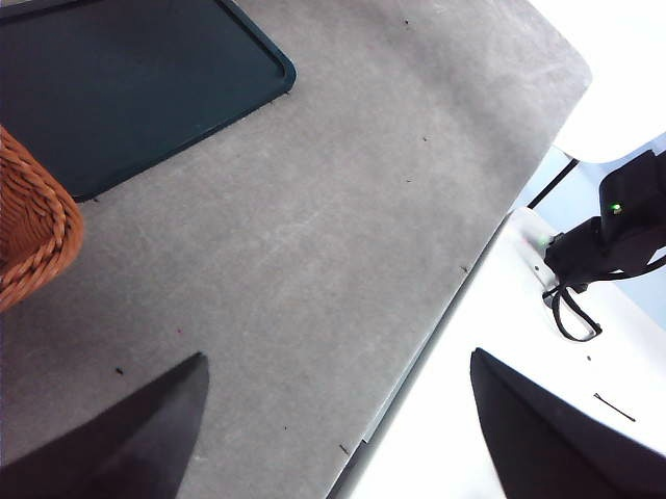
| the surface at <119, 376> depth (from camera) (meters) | 0.291 |
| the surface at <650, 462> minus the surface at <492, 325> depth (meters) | -0.384 |
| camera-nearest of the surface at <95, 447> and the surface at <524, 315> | surface at <95, 447> |
